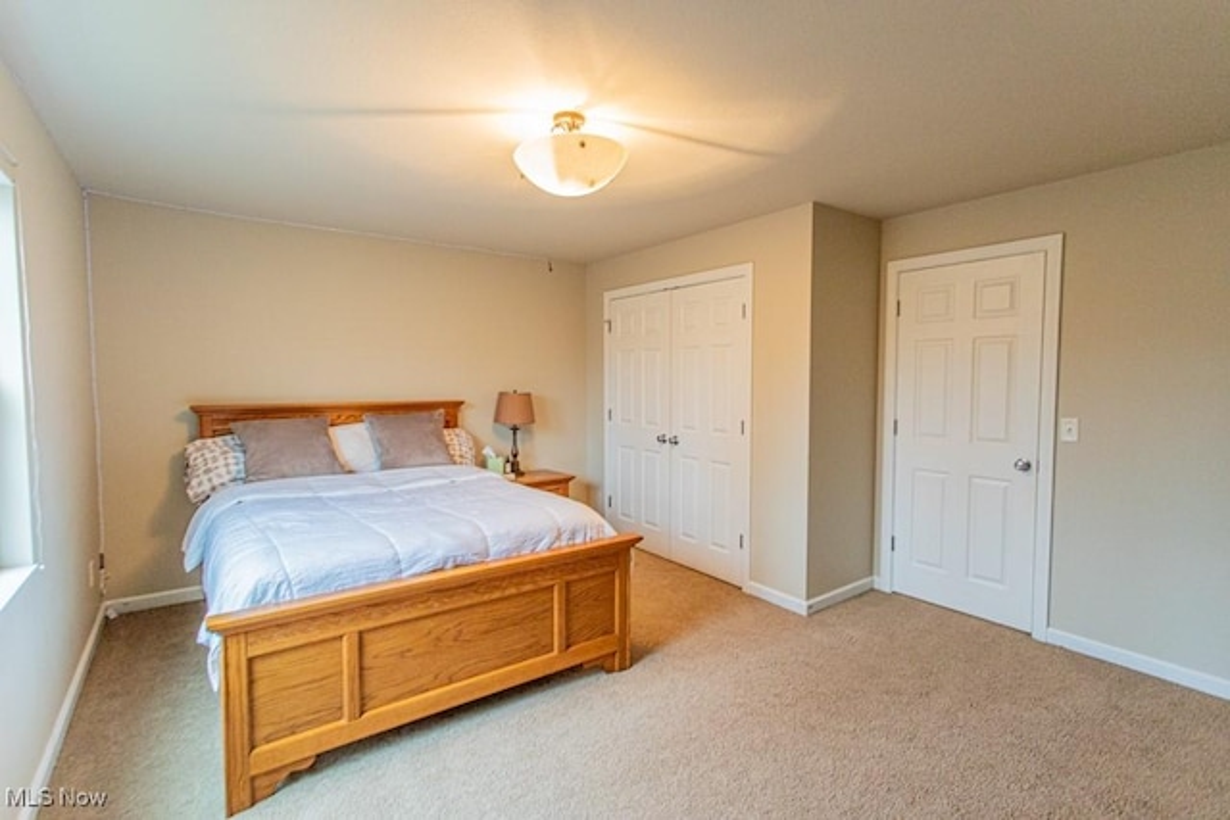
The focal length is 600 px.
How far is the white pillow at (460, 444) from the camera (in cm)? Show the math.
Endpoints: (457, 427), (467, 465)
Actual size ≈ 27.9 cm
Size in the image = √((467 − 457)² + (465 − 427)²) = 39 px
Distance from the camera = focal length × actual size ÷ size in the image = 600 × 27.9 ÷ 39 = 429.2 cm
